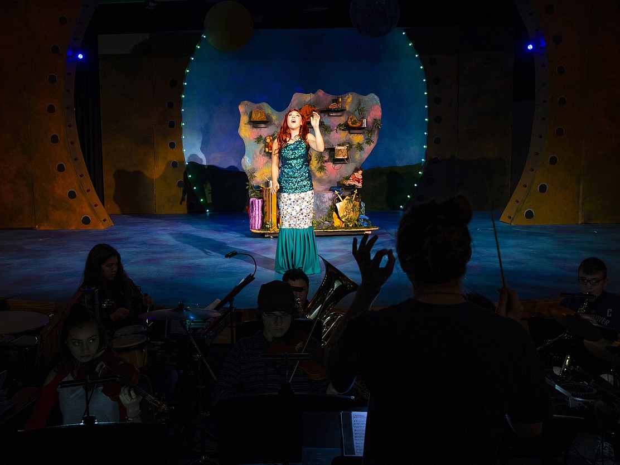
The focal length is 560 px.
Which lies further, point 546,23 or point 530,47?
point 530,47

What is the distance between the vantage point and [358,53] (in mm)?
11737

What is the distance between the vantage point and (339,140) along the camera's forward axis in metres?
10.7

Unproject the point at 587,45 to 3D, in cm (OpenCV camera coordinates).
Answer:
(497, -335, 1006)

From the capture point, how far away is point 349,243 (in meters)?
8.79

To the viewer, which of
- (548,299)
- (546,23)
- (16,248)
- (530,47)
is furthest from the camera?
(530,47)

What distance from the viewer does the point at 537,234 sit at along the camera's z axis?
9372 millimetres

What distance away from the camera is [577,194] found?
1046 centimetres

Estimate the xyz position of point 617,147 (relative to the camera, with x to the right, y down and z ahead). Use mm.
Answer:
(5669, -1568, 10355)

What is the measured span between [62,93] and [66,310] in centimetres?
674

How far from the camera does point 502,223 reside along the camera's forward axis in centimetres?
1083

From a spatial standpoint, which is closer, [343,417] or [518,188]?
[343,417]

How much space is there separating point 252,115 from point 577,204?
6350 millimetres

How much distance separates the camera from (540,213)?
34.4 feet

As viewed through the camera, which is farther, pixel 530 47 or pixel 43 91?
pixel 530 47

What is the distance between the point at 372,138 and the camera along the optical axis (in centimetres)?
1081

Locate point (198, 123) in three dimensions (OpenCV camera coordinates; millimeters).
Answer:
(-2395, -2335, 12074)

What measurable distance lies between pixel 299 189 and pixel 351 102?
4.86m

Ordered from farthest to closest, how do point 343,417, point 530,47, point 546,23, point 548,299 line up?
point 530,47
point 546,23
point 548,299
point 343,417

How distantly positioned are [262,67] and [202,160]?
2427 millimetres

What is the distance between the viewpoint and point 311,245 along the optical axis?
21.9 ft

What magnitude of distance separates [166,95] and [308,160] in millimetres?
7480

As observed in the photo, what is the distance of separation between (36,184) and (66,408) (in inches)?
335
